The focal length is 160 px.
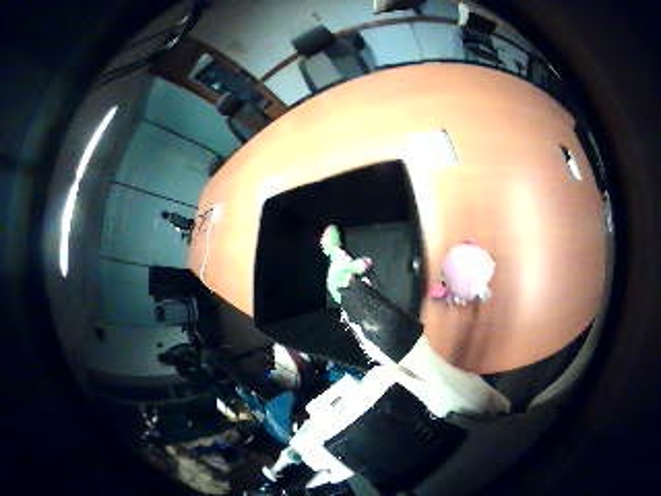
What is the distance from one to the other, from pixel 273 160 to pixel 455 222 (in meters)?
0.962

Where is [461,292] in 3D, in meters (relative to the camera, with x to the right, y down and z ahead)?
(0.284, 0.106, 0.260)

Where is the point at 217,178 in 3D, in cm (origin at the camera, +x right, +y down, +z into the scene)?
(-127.6, -73.8, 145.5)

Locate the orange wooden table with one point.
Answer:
[496,145]

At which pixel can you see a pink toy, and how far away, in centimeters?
(465, 273), 25.9 centimeters

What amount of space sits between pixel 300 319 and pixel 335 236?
0.253 metres

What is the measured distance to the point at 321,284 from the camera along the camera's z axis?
486 mm

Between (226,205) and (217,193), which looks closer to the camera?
(226,205)

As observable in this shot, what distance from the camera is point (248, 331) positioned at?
1.949m

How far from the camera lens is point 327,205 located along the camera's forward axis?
0.349 metres

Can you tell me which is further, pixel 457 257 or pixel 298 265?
pixel 298 265

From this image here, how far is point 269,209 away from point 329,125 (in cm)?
63.4

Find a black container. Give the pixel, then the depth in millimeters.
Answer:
(310,228), 456 millimeters

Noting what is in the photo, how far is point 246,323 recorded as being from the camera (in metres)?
1.993

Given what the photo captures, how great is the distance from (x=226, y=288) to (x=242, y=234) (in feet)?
1.299

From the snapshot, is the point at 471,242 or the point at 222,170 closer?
the point at 471,242

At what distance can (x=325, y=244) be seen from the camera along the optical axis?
47.4 cm

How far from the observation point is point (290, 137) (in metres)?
0.812

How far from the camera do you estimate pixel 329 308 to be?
0.476m

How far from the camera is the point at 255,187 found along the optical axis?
89.9cm
